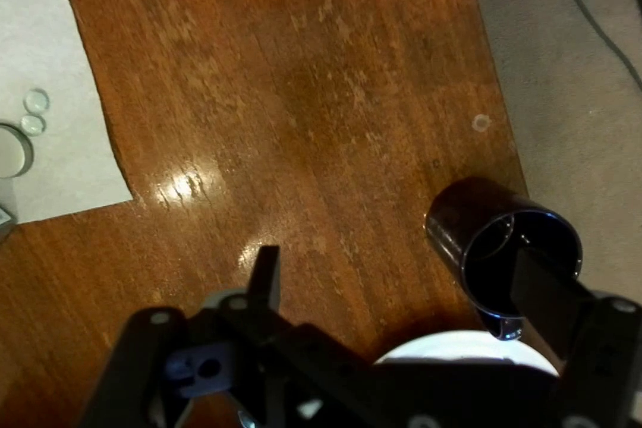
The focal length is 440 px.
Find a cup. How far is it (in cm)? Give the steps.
Pixel: (485, 222)
Endpoints: (460, 285), (536, 204)
Size in pixels = sqrt((536 - 460)**2 + (285 - 204)**2) = 111 px
Real size ~ 7.4 cm
Distance from the camera = focal length * real size / size in pixels = 440 * 7.4 / 111 = 29.3 cm
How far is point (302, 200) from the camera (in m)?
0.377
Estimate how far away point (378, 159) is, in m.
0.368
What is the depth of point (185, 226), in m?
0.382
